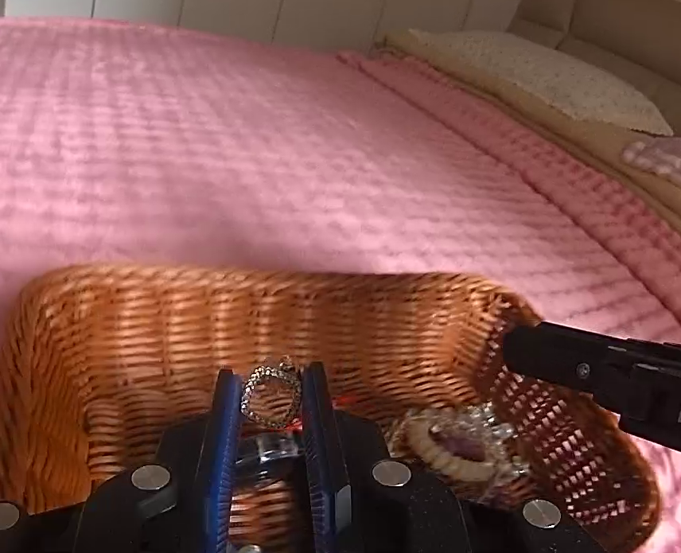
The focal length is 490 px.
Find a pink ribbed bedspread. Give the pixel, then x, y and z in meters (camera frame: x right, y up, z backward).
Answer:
(35,149), at (-0.284, 0.120, -0.385)

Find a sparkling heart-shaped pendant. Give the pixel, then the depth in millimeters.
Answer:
[269, 395], 122 millimeters

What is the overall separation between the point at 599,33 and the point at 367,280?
1.649 metres

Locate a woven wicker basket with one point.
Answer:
(82, 340)

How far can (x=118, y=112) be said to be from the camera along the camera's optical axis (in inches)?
20.16

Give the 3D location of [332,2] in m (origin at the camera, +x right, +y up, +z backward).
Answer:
(-0.005, 1.186, -1.898)

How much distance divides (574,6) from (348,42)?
1034 mm

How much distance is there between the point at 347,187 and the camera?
522 mm

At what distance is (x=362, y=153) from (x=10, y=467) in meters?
0.575

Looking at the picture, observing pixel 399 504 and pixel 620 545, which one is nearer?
pixel 399 504

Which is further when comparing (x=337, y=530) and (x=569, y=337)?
(x=569, y=337)

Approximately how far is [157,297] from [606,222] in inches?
28.87

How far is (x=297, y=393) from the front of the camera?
0.394 ft

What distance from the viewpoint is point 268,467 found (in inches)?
6.51

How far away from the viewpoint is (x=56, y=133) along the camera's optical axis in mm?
423

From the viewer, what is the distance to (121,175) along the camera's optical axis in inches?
15.58

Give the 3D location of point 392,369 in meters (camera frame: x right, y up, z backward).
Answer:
(0.032, -0.056, -0.294)

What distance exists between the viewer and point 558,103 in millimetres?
982

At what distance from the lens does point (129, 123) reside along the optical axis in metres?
0.495

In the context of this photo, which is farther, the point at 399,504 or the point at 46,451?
the point at 46,451
